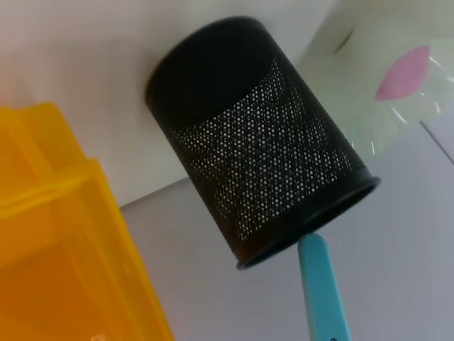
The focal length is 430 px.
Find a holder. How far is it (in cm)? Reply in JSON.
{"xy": [262, 170], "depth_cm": 19.1}
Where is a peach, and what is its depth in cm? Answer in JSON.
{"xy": [404, 71], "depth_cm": 28.8}
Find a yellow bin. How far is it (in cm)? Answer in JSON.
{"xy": [57, 234], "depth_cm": 31.1}
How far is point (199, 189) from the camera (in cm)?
21.6
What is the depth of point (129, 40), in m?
0.189
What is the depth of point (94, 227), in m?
0.144
